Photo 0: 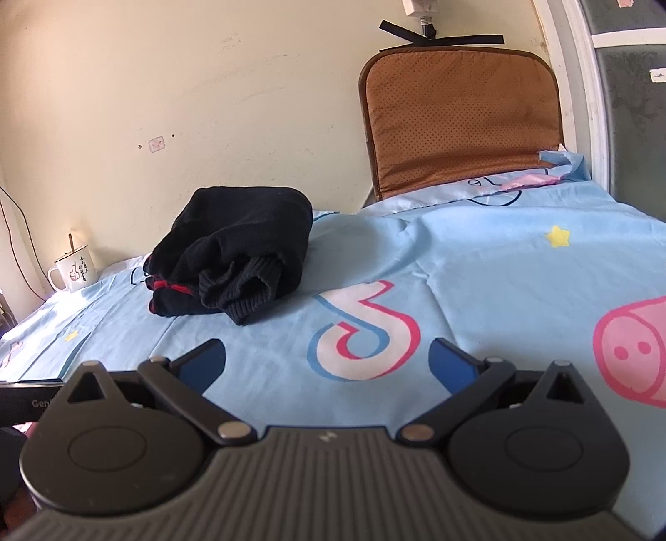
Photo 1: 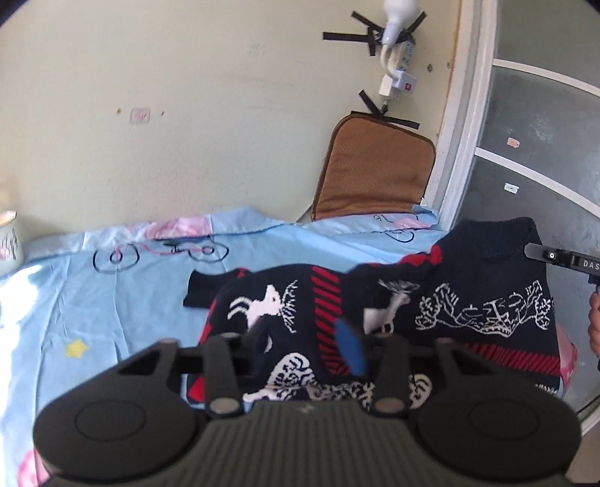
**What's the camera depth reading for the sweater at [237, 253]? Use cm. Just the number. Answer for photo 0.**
24.5

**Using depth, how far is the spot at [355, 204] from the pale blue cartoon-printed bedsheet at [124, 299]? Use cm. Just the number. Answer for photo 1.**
51.9

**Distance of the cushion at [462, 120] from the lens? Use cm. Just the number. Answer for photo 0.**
43.2

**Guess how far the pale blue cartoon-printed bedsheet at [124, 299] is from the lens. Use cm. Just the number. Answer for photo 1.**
28.4

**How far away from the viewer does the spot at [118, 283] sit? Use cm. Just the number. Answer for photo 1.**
30.6

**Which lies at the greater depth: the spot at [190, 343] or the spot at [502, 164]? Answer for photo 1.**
spot at [502, 164]

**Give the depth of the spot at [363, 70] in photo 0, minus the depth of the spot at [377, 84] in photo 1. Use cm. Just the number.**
-11.6

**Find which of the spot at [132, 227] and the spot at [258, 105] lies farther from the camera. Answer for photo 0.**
spot at [132, 227]

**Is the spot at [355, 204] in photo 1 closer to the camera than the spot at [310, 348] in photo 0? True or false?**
false

